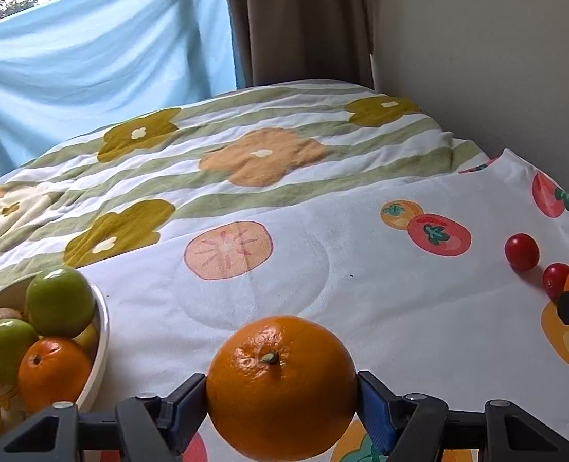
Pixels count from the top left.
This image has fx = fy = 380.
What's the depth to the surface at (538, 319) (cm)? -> 24.2 centimetres.
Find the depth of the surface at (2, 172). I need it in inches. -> 51.6 inches.
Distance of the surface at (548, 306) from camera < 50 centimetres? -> Yes.
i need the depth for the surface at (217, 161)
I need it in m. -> 0.865 metres.
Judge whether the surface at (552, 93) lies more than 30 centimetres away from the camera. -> Yes.
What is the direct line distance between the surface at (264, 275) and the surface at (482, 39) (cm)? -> 94.2 centimetres.
